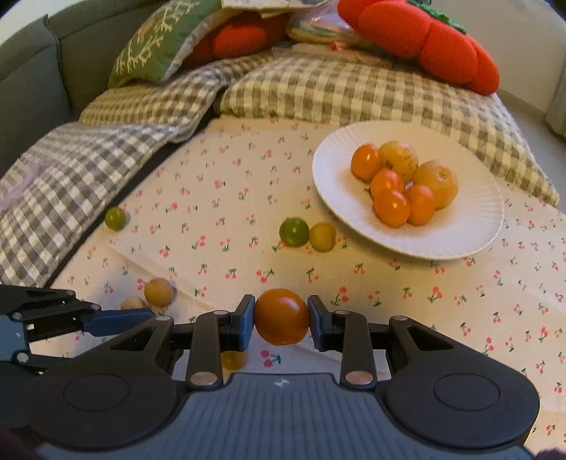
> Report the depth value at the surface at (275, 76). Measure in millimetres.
377 millimetres
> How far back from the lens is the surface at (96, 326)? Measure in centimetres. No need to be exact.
14 centimetres
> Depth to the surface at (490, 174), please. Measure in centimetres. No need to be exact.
22 centimetres
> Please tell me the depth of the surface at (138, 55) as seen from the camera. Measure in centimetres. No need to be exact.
40 centimetres
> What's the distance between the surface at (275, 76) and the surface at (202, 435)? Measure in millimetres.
460 millimetres
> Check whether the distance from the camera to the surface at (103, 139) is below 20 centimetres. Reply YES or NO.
NO
